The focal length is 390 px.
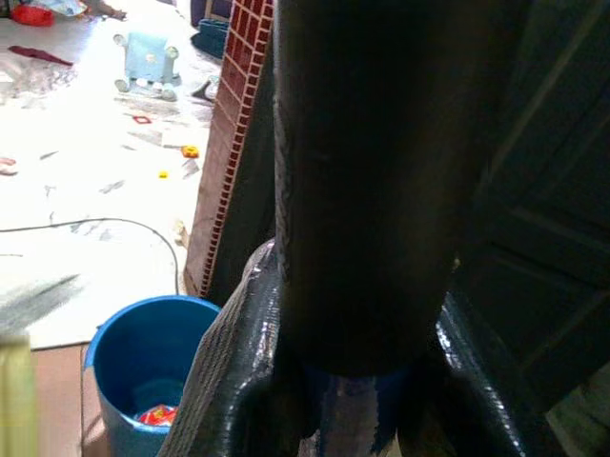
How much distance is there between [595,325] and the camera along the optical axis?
2.823ft

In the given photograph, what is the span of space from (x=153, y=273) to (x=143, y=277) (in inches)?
1.31

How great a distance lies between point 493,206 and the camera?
29.17 inches

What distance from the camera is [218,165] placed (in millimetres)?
852

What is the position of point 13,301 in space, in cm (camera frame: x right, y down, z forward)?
(-70.1, 18.5, 93.6)

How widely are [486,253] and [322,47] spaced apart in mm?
841

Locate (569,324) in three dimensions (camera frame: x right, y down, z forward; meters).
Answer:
(0.592, 0.222, 0.863)

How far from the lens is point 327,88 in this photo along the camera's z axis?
0.199ft

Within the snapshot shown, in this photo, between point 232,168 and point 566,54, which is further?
point 232,168

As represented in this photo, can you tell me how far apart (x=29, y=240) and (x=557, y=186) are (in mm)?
1299

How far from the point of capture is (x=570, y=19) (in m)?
0.56

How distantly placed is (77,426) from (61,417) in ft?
0.12

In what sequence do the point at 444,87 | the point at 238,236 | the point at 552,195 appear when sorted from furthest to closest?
the point at 238,236
the point at 552,195
the point at 444,87

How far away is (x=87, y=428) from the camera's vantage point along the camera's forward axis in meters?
0.78

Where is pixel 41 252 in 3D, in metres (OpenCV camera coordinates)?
(-0.727, 0.077, 1.070)

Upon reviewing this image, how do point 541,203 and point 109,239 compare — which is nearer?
point 541,203

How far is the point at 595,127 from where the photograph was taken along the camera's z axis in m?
0.64

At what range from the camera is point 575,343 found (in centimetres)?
88.7

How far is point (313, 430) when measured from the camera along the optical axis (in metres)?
0.07

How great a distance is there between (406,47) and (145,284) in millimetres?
1153

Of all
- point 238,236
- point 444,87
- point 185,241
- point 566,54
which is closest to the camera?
point 444,87

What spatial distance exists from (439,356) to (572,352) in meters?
1.07

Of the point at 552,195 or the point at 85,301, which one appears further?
the point at 85,301
